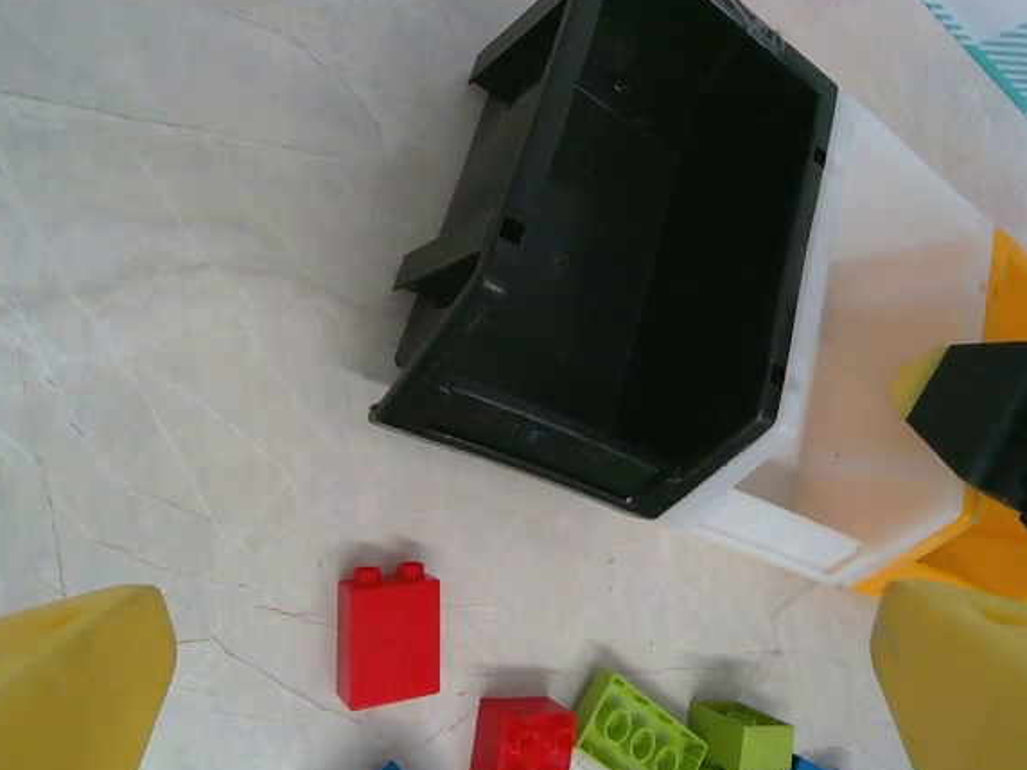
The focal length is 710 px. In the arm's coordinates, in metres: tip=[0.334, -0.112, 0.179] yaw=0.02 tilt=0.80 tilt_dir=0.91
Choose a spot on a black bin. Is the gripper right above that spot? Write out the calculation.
Black bin: pixel (670, 245)
Going straight down, the gripper lands at: (249, 521)
Error right in the image ~ 0.170 m
Error up in the image ~ 0.112 m
Image right, in the arm's axes = (cos(yaw), sin(yaw)) = (cos(0.02), sin(0.02)) = (1.000, 0.020)
Image up, in the arm's axes = (-sin(yaw), cos(yaw)) = (-0.020, 1.000)
Move = error right * image right + error up * image up = 0.170 * (1.000, 0.020) + 0.112 * (-0.020, 1.000) = (0.168, 0.115) m
New position = tip + move = (0.334, -0.112) + (0.168, 0.115) = (0.502, 0.003) m
Length of the move = sqrt(0.168**2 + 0.115**2) = 0.204 m
Lined up (within 0.02 m)? 0.204 >= 0.02, so no
